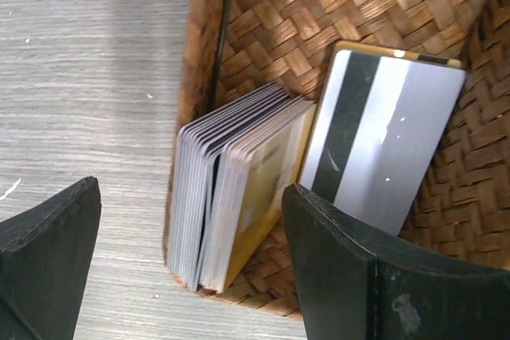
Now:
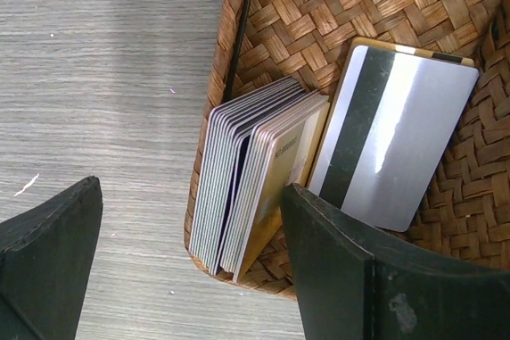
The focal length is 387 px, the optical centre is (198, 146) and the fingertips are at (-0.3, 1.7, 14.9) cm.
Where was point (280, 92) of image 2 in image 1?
[259, 100]
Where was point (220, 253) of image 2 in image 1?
[199, 270]
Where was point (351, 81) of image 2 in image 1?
[335, 86]
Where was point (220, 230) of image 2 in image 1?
[198, 247]
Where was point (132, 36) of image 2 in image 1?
[107, 41]
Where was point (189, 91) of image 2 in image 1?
[167, 96]
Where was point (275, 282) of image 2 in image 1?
[258, 296]
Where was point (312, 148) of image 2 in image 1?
[299, 152]
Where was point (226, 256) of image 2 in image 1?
[205, 273]
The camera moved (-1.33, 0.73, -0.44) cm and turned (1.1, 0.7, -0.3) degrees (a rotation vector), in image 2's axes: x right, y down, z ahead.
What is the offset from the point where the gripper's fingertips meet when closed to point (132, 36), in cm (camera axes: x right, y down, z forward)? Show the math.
Same point in image 1: (107, 41)
Lens distortion: small
Corrected for the turn = (107, 41) rotated by (-1.1, -0.7, 0.3) degrees = (103, 48)
Shift in x = 103 - 132 = -29 px
Pixels from centre = 103 - 198 = -95 px
Depth = (focal length · move right - pixels from centre · move ahead) / shift = (387 · (-1.33) - (-95) · (-0.44)) / (-29) = (-514.71 - 41.8) / (-29) = -556.51 / (-29) = 19.2 cm
Right of the camera = (x - centre x) · depth / focal length = (132 - 198) · 19.2 / 387 = -3.3 cm
Down from the camera = (y - centre y) · depth / focal length = (36 - 146) · 19.2 / 387 = -5.5 cm
Offset = (right, down, depth) - fingertips = (-3.3, -5.5, 19.2) - (-0.3, 1.7, 14.9) = (-3.0, -7.2, 4.3) cm
Between the fingers? no
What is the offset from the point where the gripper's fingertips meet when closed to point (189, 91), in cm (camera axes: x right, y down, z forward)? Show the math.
Same point in image 1: (167, 96)
Lens distortion: small
Corrected for the turn = (167, 96) rotated by (-1.1, -0.7, 0.3) degrees = (163, 103)
Shift in x = 163 - 189 = -26 px
Pixels from centre = 163 - 198 = -35 px
Depth = (focal length · move right - pixels from centre · move ahead) / shift = (387 · (-1.33) - (-35) · (-0.44)) / (-26) = (-514.71 - 15.4) / (-26) = -530.11 / (-26) = 20.4 cm
Right of the camera = (x - centre x) · depth / focal length = (189 - 198) · 20.4 / 387 = -0.5 cm
Down from the camera = (y - centre y) · depth / focal length = (91 - 146) · 20.4 / 387 = -2.9 cm
Offset = (right, down, depth) - fingertips = (-0.5, -2.9, 20.4) - (-0.3, 1.7, 14.9) = (-0.2, -4.6, 5.5) cm
Between the fingers? no
